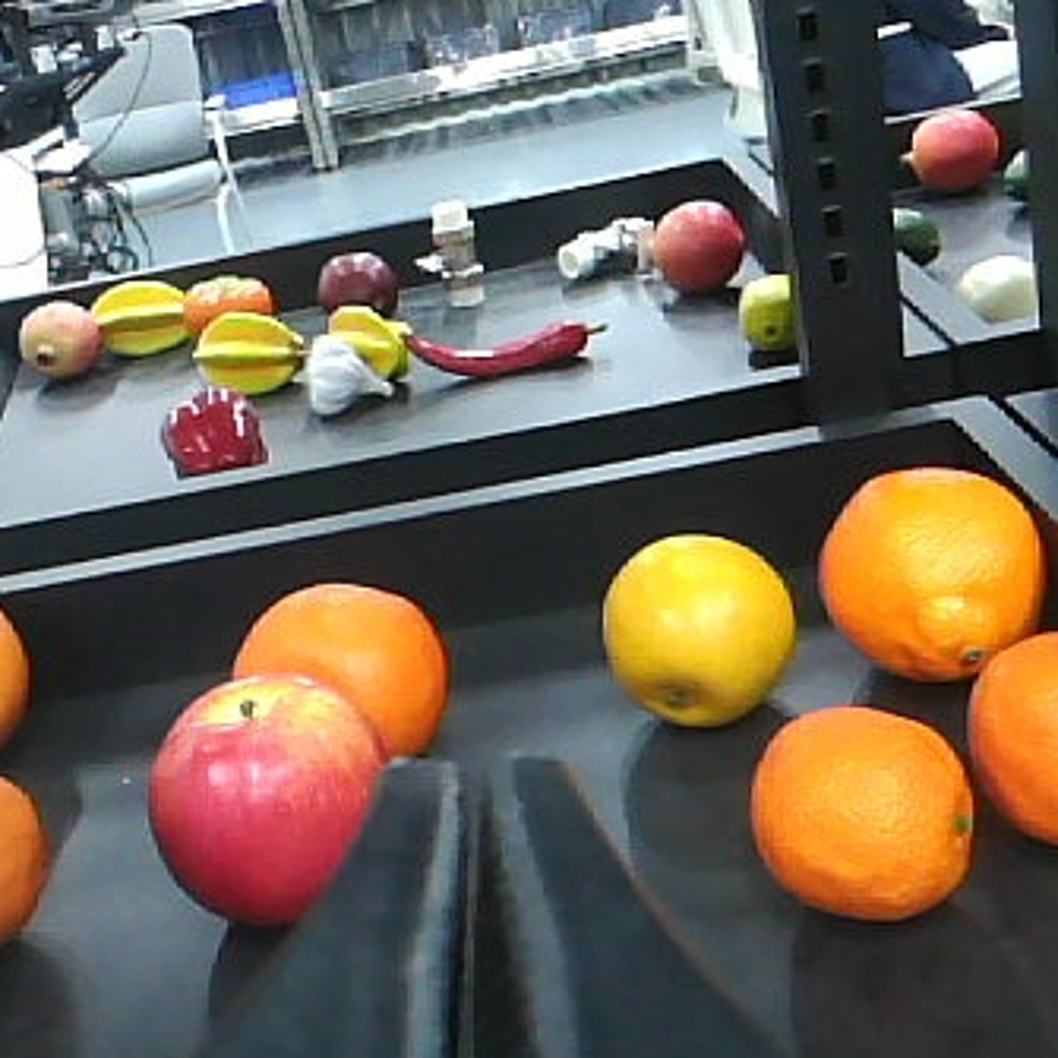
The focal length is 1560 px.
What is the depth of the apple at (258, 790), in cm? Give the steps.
True size ≈ 9.4 cm
Edge pixels: (203, 902), (313, 682)
Size in the image = √((313 - 203)² + (902 - 682)²) = 246 px
Depth = focal length · true size / size in the image = 1560 · 9.4 / 246 = 59.6 cm
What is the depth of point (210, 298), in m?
1.508
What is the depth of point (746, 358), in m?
1.195
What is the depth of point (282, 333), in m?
1.358
